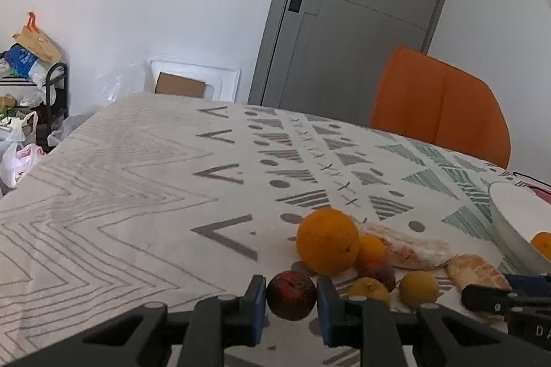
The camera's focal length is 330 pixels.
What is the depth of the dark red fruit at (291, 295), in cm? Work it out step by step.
Real size ≈ 2.1 cm
Edges: (291, 271), (291, 320)
Apparent size = 320 - 271 = 49 px
Distance from the camera = focal length · real size / apparent size = 330 · 2.1 / 49 = 14.1 cm
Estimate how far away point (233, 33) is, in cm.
143.1
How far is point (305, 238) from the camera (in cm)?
20.1
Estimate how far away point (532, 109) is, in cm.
95.6
